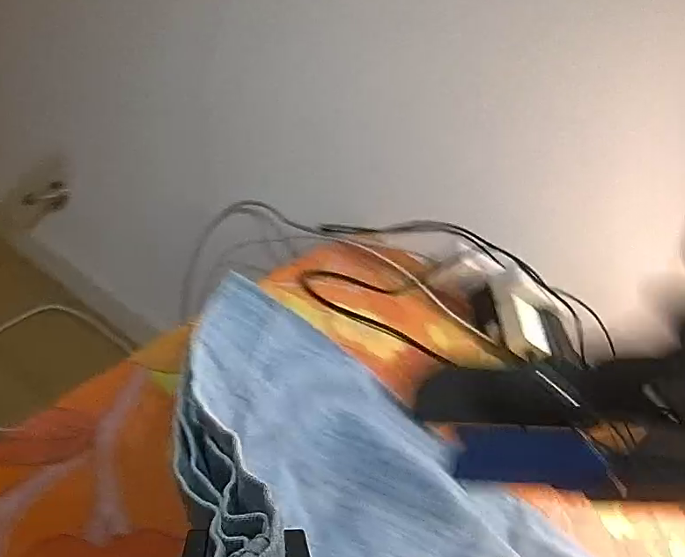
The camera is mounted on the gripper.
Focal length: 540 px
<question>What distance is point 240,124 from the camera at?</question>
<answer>0.651 m</answer>
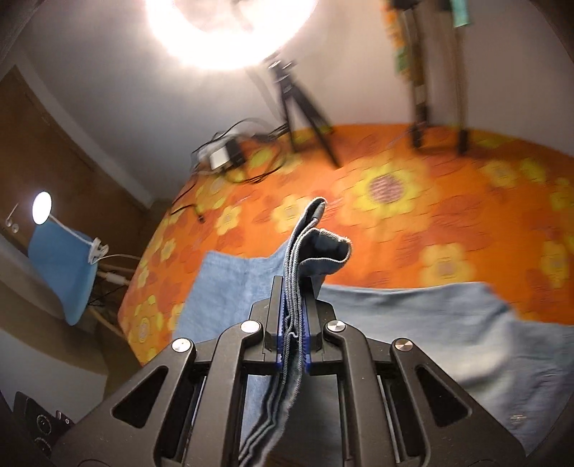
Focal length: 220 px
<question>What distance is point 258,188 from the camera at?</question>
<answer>0.449 m</answer>
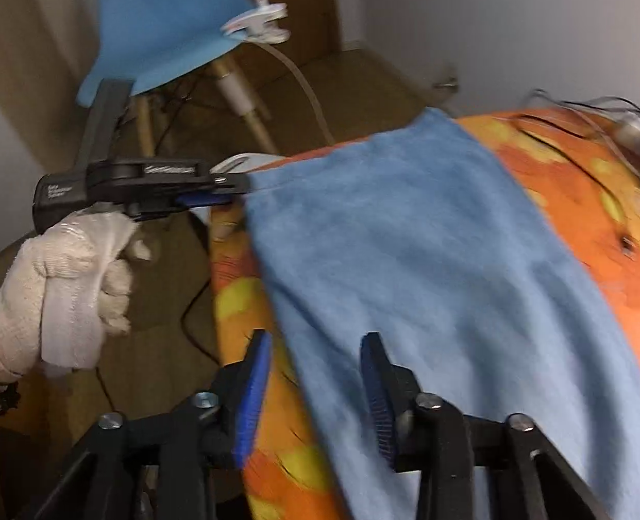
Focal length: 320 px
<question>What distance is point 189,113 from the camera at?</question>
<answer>1.108 m</answer>
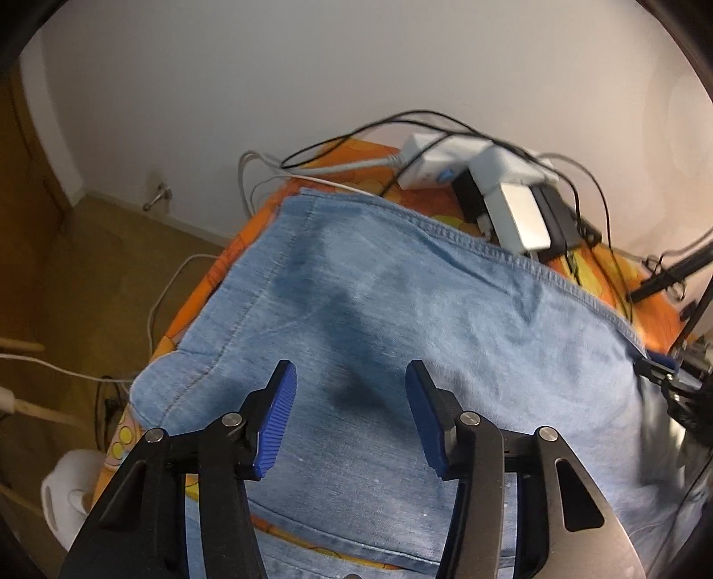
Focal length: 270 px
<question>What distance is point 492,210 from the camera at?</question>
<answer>0.178 m</answer>
